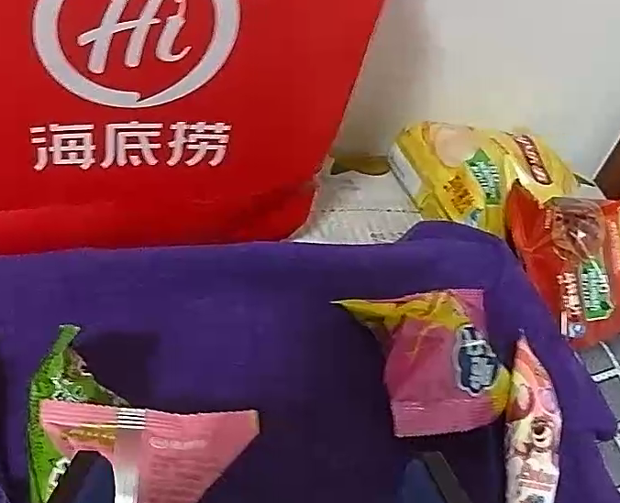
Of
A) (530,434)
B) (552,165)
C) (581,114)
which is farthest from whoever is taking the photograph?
(581,114)

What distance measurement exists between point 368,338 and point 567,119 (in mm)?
390

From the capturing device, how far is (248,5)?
0.221m

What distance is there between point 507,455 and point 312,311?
0.134 meters

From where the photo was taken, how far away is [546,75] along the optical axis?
0.492m

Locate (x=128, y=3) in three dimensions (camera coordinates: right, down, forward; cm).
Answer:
(-6.9, -10.1, 20.2)

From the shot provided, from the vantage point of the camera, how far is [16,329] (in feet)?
0.830

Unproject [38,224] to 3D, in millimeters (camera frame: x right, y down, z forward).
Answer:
(-142, -17, 273)

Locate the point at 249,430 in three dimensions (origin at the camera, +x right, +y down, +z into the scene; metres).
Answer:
(-0.022, 0.066, 0.202)

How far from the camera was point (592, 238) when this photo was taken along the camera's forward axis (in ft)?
1.185

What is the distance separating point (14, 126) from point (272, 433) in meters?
0.192

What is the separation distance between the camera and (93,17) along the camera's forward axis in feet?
0.659

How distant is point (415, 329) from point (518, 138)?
0.819 feet

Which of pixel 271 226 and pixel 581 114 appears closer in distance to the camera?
pixel 271 226

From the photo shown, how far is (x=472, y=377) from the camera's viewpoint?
267 millimetres

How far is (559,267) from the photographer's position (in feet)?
1.153

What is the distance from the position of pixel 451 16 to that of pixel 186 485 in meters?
0.385

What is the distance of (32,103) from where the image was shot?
222mm

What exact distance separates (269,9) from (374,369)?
0.195m

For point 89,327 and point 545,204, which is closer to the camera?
point 89,327

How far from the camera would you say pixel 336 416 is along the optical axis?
0.928 feet

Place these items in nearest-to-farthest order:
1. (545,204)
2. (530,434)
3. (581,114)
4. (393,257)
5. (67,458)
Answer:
(67,458)
(530,434)
(393,257)
(545,204)
(581,114)

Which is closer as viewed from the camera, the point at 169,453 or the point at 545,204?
the point at 169,453
